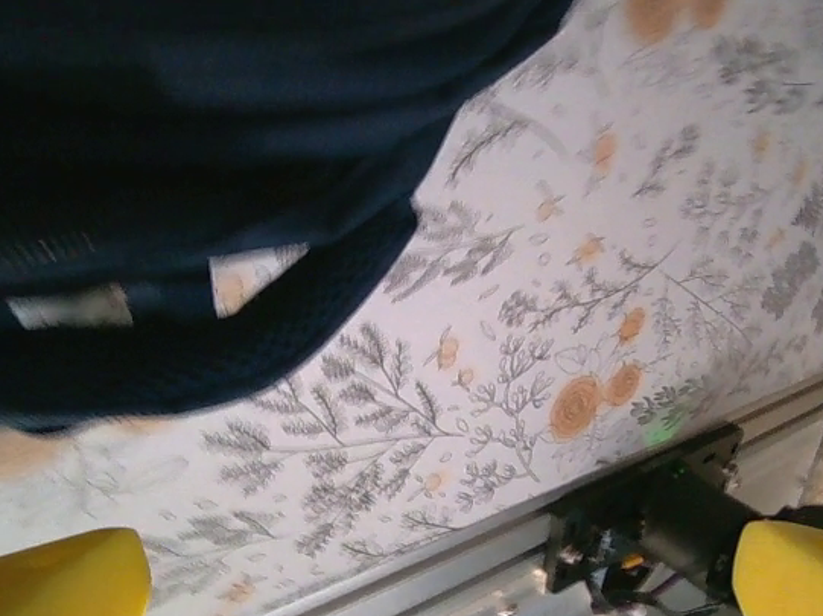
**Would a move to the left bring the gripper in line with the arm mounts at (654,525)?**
No

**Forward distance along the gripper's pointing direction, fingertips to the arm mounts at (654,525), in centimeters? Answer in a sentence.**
The forward offset of the arm mounts at (654,525) from the gripper's fingertips along the gripper's axis is 21.8 cm.

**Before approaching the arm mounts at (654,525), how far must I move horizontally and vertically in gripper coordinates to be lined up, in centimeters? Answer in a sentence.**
In gripper coordinates, pointing the fingers straight at the arm mounts at (654,525) calls for a shift of 14.1 cm to the right and 20.2 cm down.

